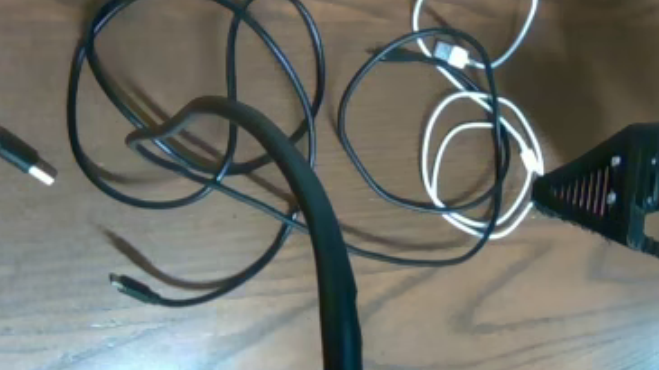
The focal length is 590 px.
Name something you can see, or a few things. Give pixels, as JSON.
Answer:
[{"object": "black cable", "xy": [333, 264]}]

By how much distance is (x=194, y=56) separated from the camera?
365 millimetres

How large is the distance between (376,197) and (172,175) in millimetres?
138

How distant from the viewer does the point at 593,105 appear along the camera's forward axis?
1.618 feet

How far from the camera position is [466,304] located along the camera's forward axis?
43.5cm

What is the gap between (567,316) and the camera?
1.549 ft

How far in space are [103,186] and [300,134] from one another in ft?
0.41

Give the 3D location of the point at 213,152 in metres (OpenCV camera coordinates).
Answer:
(-0.070, -0.020, 0.367)

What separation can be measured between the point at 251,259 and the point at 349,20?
0.17 metres

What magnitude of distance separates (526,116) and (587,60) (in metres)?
0.09

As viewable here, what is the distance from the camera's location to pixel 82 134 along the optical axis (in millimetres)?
340

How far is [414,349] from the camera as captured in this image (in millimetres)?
415

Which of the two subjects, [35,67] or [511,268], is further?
[511,268]

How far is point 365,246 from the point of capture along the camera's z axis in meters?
0.40

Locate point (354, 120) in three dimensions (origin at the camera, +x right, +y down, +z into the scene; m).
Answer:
(0.018, -0.044, 0.405)

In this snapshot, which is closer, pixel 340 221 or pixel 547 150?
pixel 340 221

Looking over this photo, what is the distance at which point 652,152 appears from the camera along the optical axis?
0.965ft

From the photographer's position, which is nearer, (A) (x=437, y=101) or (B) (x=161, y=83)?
(B) (x=161, y=83)
